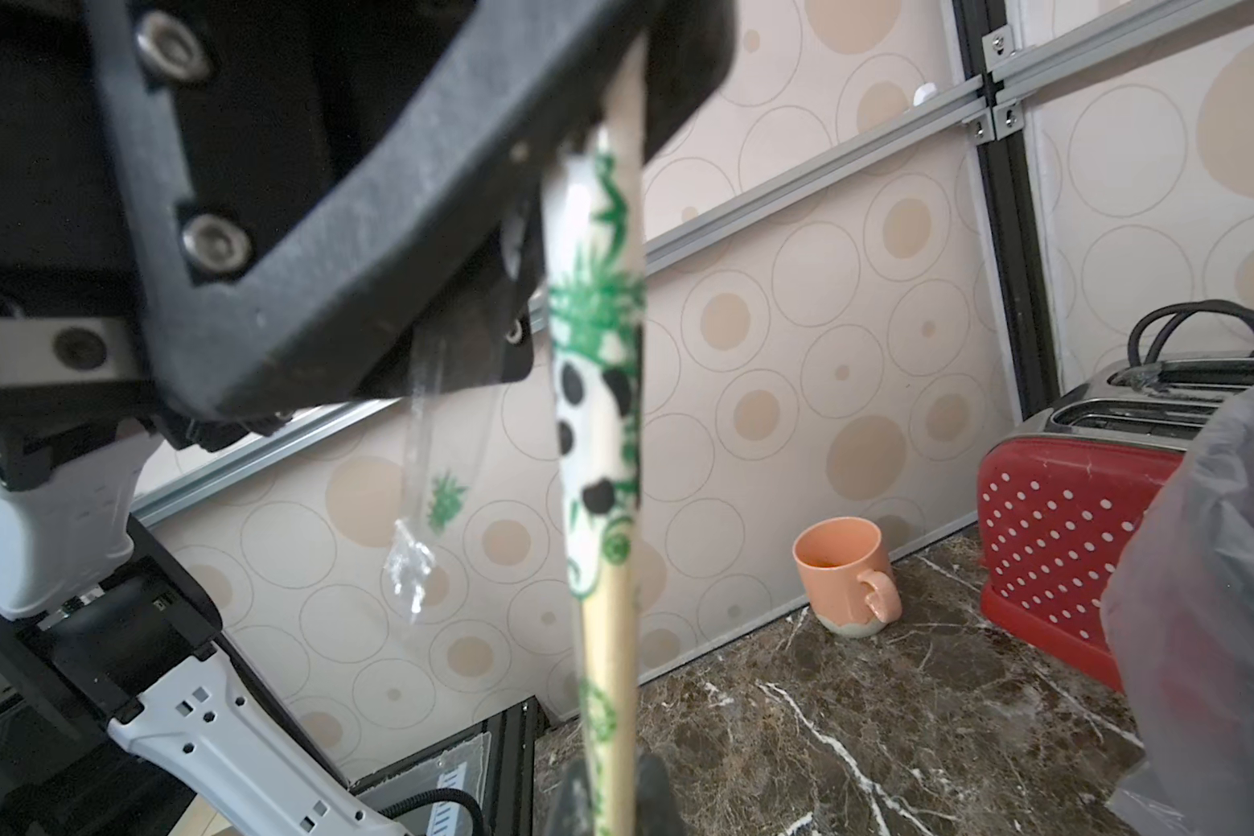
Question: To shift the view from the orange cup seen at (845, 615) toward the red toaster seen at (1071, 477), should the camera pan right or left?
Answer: right

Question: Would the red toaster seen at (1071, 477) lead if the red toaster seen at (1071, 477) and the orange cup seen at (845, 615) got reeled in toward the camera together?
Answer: yes

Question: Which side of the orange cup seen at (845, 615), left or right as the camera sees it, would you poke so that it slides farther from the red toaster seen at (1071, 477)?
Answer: right

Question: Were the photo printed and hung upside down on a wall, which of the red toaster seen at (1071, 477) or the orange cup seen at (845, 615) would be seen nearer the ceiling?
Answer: the orange cup

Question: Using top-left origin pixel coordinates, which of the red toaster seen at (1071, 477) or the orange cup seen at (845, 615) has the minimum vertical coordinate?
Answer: the red toaster

